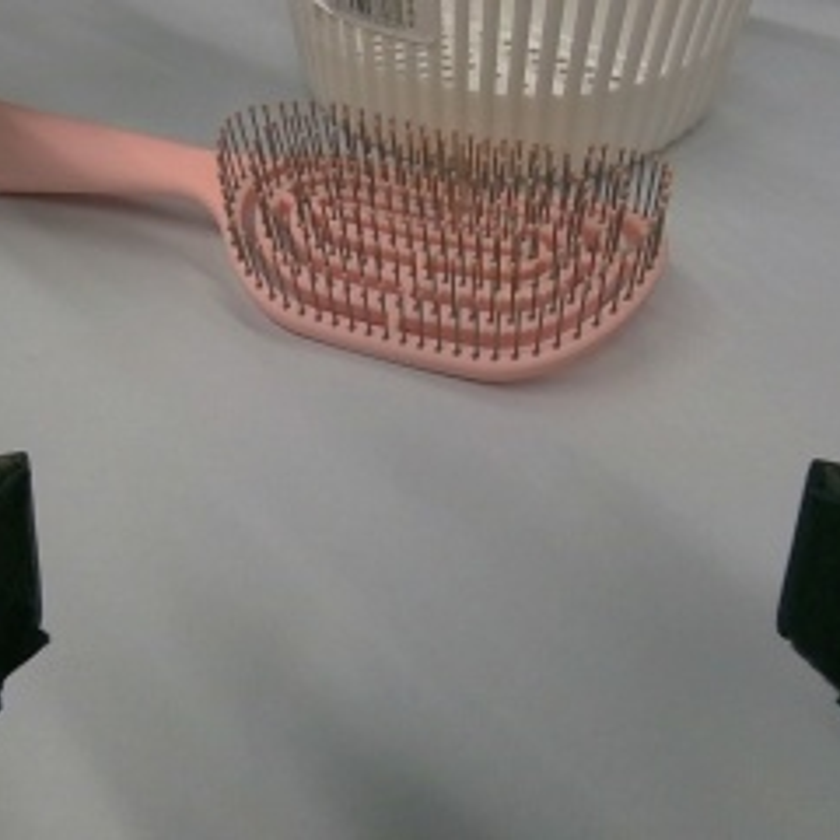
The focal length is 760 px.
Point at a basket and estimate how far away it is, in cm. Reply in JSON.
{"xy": [572, 75], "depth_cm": 20.7}
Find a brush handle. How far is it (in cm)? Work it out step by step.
Position in the image: (26, 148)
Edge pixels: (81, 193), (89, 124)
Span in the image = √((89 − 81)² + (193 − 124)²) = 69 px
True span ≈ 2.2 cm
Distance from the camera = focal length × true span ÷ span in the image = 760 × 2.2 ÷ 69 = 24.2 cm
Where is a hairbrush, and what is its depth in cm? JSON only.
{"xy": [453, 253], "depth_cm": 20.0}
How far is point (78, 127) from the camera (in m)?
0.239
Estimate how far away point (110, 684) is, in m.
0.154
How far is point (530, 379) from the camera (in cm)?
19.1
